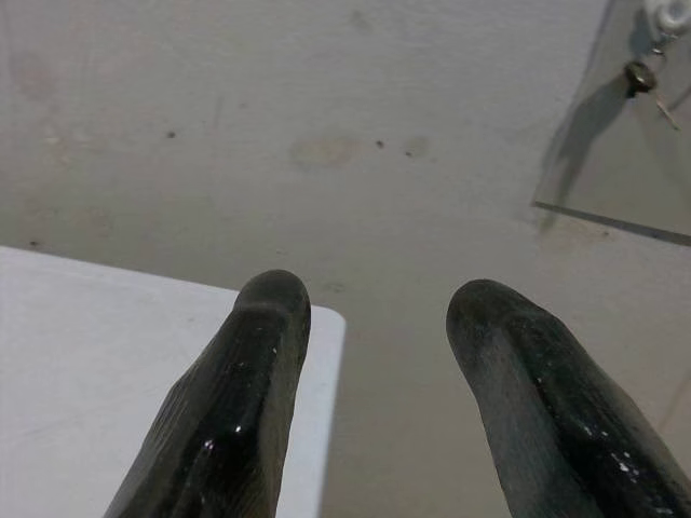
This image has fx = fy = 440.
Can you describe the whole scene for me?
Two dark gripper fingers reach in from the bottom of the view over a plain grey surface with a few stains and specks. A flat white surface with a rounded corner is at the lower left. At the upper right there is a flat grey panel with a dark edge, and a small dark and metallic item near a white object that is partly out of view.
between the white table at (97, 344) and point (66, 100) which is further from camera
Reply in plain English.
Depth comparison of the white table at (97, 344) and point (66, 100): the farther is point (66, 100).
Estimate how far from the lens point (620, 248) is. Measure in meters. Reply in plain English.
Seen from the camera, point (620, 248) lies at a depth of 0.497 meters.
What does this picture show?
It shows a gripper's two dark fingers held open above a mostly empty grey surface, with a white surface to one side.
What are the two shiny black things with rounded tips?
They are the fingers of the gripper.
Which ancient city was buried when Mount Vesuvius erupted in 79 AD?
Pompeii was buried by the eruption.
